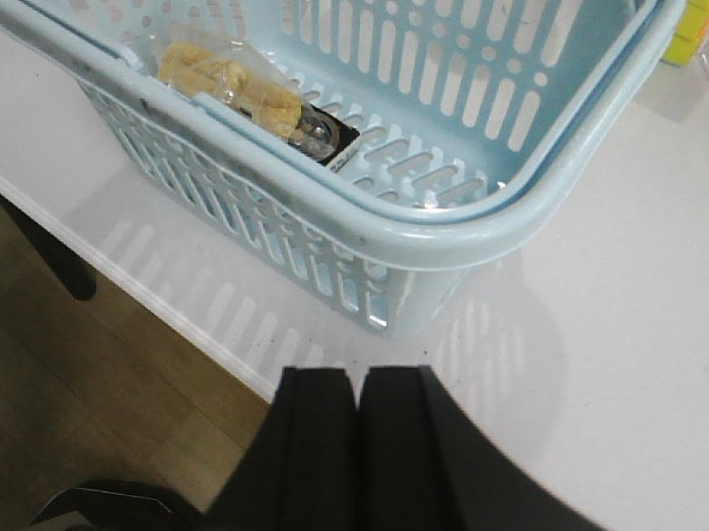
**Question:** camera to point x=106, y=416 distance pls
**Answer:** 1199 millimeters

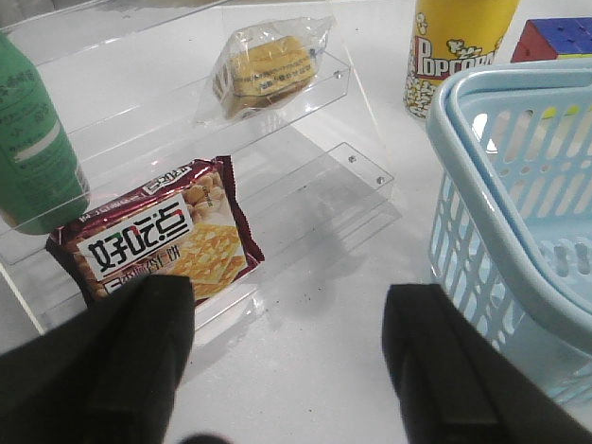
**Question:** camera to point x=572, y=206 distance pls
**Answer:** 456 millimeters

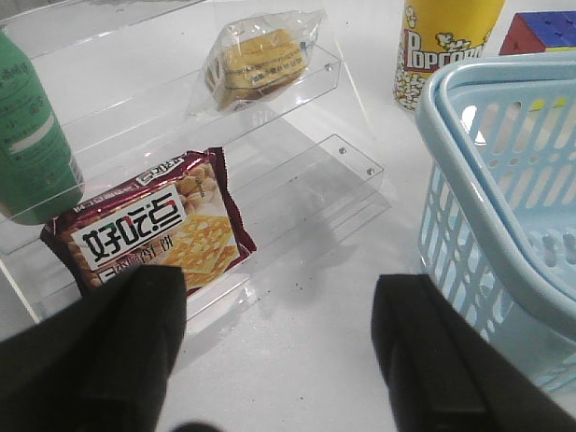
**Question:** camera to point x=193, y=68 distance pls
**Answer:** 672 millimeters

